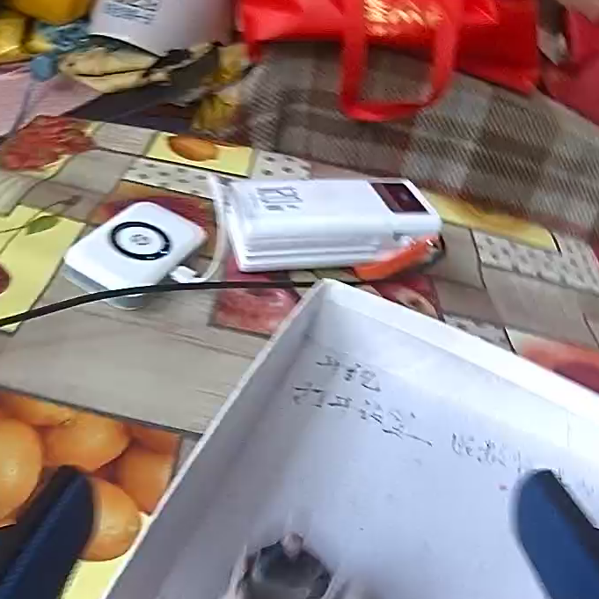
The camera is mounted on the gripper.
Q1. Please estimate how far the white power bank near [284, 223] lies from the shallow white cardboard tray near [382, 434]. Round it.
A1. Roughly 15 centimetres in a straight line.

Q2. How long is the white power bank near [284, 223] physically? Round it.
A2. Around 15 centimetres long.

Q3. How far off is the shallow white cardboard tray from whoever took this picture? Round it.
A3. Depth: 27 centimetres.

